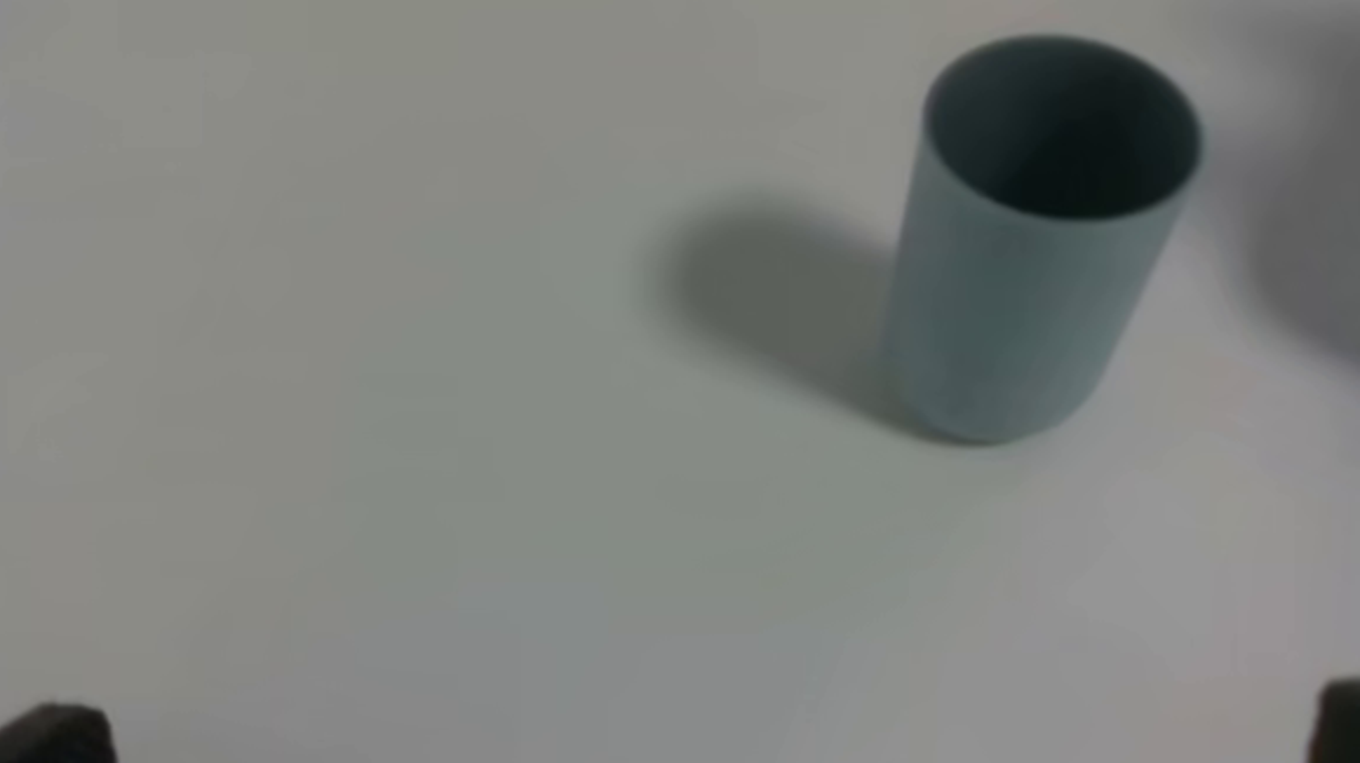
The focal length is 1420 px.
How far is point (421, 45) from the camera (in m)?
0.533
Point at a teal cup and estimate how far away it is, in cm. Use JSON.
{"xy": [1044, 240], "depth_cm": 34.2}
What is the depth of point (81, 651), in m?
0.385
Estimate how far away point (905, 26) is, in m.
0.534
